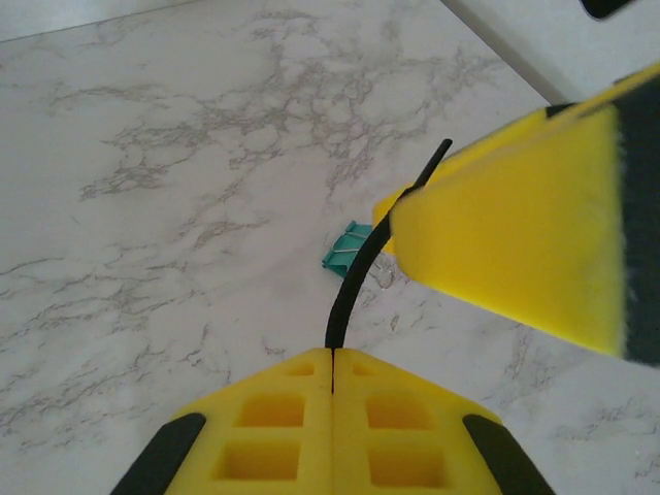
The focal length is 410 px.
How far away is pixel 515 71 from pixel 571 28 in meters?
0.09

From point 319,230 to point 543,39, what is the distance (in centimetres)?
47.8

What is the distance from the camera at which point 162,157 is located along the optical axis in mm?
337

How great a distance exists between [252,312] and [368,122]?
0.799 ft

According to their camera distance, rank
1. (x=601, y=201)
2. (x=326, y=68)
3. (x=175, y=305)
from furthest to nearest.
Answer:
(x=326, y=68) → (x=175, y=305) → (x=601, y=201)

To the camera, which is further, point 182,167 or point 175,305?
point 182,167

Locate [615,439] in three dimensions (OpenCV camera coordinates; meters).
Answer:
(0.247, 0.167, 0.344)

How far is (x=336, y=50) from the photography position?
46.8 cm

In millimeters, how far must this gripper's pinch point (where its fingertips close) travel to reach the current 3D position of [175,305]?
221

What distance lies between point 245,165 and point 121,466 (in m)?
0.24

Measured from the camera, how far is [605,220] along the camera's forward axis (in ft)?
0.17

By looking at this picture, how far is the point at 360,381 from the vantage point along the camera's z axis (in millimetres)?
76

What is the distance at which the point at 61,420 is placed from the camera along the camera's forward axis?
0.780ft

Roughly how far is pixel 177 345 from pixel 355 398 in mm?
236

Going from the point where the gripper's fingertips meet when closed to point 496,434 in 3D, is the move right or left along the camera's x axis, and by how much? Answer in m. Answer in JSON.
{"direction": "right", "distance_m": 0.024}

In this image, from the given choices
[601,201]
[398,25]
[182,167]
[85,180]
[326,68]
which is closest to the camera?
[601,201]

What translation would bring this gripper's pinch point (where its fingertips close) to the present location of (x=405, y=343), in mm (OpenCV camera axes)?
(61, 50, 231)

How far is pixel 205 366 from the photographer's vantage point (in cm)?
27.5

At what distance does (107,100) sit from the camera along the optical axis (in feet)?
1.14

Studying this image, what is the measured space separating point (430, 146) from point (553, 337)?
0.746 feet

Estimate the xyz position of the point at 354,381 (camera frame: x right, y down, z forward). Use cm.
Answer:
(0.5, 2.5, 7.5)

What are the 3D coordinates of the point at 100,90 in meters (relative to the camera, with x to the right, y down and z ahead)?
(-0.199, -0.136, 0.349)

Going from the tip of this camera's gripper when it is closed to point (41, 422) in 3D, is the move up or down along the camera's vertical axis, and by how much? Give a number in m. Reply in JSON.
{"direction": "down", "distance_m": 0.074}

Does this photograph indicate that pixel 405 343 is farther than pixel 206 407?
Yes

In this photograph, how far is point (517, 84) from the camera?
55.2 centimetres

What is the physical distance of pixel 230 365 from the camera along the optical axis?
11.01 inches

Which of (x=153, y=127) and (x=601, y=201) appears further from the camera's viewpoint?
(x=153, y=127)
